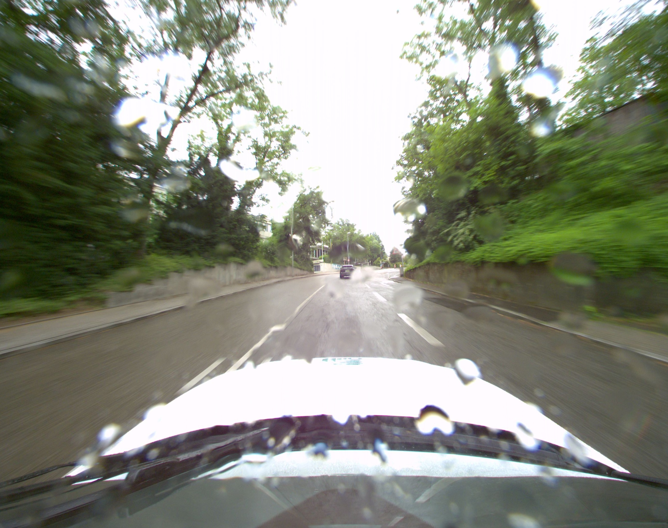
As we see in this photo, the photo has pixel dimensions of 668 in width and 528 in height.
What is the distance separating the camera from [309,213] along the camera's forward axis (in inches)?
1308

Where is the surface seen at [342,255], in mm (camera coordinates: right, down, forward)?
(1202, -1999, 74213)

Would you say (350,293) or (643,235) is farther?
(350,293)

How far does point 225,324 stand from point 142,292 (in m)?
6.34

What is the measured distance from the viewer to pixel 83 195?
7.63 metres

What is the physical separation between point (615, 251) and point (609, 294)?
1044mm

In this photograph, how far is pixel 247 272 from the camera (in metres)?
21.7

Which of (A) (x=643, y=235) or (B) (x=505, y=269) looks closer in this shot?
(A) (x=643, y=235)

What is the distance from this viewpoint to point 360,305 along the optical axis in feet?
30.8

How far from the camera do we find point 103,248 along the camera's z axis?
953cm

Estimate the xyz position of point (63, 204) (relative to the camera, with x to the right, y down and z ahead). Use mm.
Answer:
(-8117, -1700, 7365)

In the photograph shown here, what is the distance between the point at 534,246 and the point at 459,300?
11.1 feet

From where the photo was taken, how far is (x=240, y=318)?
7486mm

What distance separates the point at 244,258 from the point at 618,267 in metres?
22.4

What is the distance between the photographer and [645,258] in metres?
5.81

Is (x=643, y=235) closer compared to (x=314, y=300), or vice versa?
(x=643, y=235)

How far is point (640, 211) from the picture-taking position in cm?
691

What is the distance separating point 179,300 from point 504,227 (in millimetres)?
13879

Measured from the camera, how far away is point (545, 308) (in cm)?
752

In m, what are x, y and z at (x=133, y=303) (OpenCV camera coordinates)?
(-8.00, 1.58, 9.75)

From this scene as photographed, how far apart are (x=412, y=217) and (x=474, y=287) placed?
1052 cm

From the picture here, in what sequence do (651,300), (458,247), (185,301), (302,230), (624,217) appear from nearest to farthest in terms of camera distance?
(651,300) < (624,217) < (185,301) < (458,247) < (302,230)

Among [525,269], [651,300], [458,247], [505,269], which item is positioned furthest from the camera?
[458,247]
